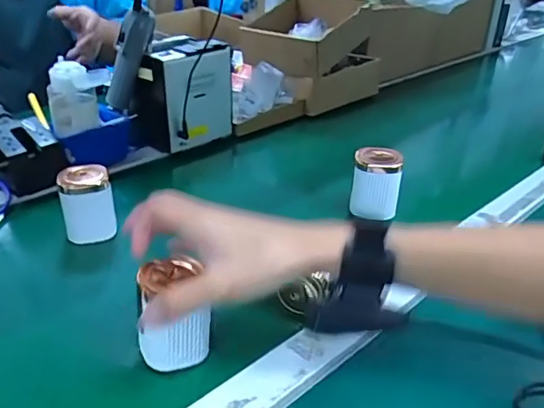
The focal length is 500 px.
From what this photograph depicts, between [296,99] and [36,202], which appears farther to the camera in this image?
[296,99]

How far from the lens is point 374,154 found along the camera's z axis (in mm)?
608

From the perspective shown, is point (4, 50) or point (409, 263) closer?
point (409, 263)

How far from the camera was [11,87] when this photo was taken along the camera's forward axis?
1.041m

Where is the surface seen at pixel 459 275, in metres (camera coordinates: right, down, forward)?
(0.122, 0.047, 0.337)

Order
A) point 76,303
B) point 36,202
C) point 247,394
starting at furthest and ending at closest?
point 36,202, point 76,303, point 247,394

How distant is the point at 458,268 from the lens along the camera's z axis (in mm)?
337

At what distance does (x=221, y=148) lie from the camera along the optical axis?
806 mm

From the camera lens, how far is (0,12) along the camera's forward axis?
103.4 centimetres

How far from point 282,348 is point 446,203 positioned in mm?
996

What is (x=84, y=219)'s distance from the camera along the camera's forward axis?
21.74 inches

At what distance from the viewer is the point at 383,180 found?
1.903ft

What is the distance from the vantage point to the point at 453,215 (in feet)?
4.354

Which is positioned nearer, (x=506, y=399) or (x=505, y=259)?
(x=505, y=259)

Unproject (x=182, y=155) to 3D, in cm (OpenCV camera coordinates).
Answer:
(-13.7, -7.3, 75.9)

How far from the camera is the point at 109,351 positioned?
491mm

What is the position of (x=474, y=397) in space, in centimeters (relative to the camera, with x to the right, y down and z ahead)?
(15.0, 14.4, 38.6)

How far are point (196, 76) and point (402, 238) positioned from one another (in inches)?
18.90

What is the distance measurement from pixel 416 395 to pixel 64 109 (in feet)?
1.776

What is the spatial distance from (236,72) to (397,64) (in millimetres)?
374

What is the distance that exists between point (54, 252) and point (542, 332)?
46.9cm

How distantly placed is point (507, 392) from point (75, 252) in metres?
0.431

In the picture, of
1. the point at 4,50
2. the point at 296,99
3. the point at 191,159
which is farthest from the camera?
the point at 4,50
